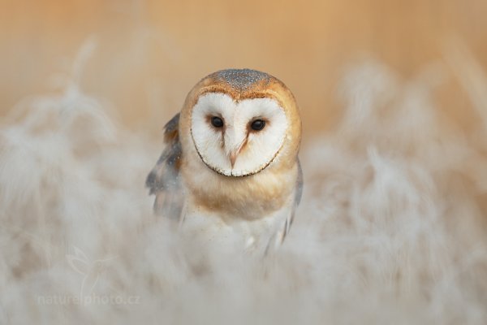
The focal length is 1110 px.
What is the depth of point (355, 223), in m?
0.804
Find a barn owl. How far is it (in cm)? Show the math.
Pixel: (232, 158)
Edges: (221, 236), (245, 69)
Apparent size = sqrt((245 - 221)**2 + (236 - 69)**2) = 169 px
True size ~ 13.5 cm
Depth = focal length * true size / apparent size = 1110 * 13.5 / 169 = 88.7 cm
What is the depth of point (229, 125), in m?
0.839
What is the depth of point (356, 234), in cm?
79.5
